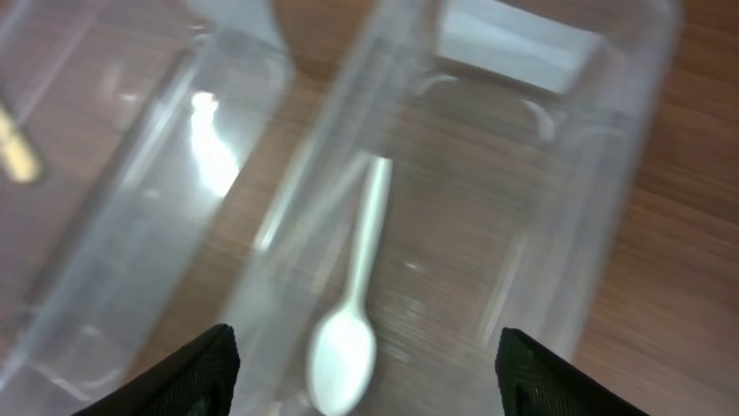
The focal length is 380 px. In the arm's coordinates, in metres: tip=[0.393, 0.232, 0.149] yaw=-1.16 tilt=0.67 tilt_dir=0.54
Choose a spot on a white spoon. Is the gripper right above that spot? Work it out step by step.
White spoon: at (342, 342)
Where the gripper would land: (390, 316)
Offset right in the picture ≈ -0.030 m
Offset up in the picture ≈ -0.016 m
Picture right, in the arm's axes = (cos(yaw), sin(yaw)) = (cos(-1.16), sin(-1.16)) = (0.399, -0.917)
Picture up, in the arm's axes = (-sin(yaw), cos(yaw)) = (0.917, 0.399)
Move = offset right * picture right + offset up * picture up = -0.030 * (0.399, -0.917) + (-0.016) * (0.917, 0.399) = (-0.027, 0.021) m
Goal = tip + move = (0.393, 0.232) + (-0.027, 0.021) = (0.366, 0.253) m
Length of the move = sqrt((-0.027)^2 + 0.021^2) = 0.034 m
Lined up (within 0.02 m)? 0.034 >= 0.02, so no
